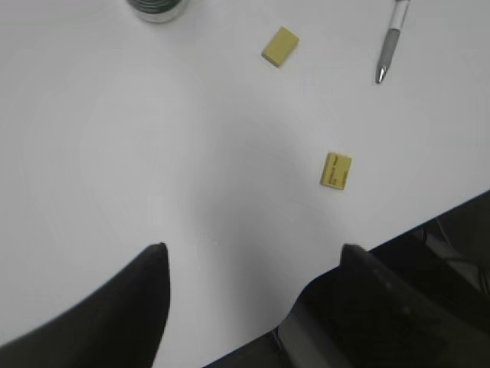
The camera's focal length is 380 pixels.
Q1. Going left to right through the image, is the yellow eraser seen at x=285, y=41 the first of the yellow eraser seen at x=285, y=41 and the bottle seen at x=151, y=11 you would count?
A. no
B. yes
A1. A

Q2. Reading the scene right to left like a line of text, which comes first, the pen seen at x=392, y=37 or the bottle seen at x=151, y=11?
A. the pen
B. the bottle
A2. A

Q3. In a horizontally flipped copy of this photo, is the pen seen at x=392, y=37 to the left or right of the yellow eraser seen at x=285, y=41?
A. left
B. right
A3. A

